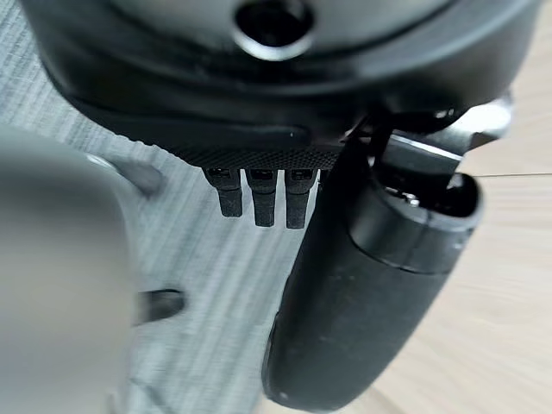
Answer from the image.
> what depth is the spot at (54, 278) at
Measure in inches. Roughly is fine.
5 in.
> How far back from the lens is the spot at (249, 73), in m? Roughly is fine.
0.05 m.
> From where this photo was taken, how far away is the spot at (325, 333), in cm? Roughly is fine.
7 cm.
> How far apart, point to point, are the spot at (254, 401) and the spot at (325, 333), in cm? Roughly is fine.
78 cm.
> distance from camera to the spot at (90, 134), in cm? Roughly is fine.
46 cm.
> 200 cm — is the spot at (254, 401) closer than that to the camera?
Yes.
